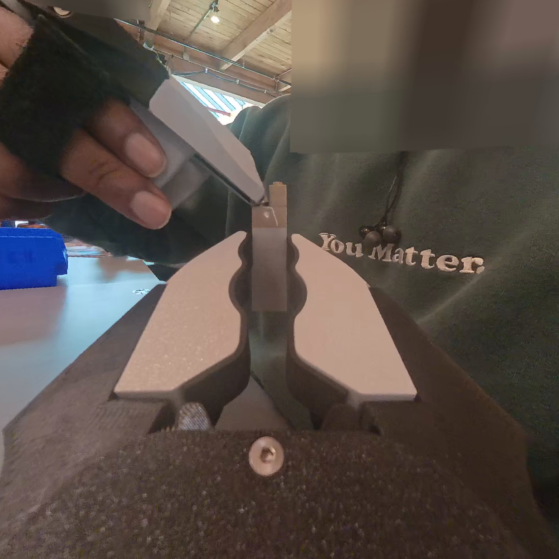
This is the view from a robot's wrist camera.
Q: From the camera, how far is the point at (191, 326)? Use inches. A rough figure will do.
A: 3
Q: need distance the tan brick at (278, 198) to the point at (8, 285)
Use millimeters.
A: 635
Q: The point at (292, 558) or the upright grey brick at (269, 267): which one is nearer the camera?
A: point at (292, 558)
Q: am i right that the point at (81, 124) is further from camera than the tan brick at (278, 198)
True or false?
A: False
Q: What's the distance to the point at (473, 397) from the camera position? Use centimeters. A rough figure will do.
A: 7
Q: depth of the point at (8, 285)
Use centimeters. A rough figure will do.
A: 52
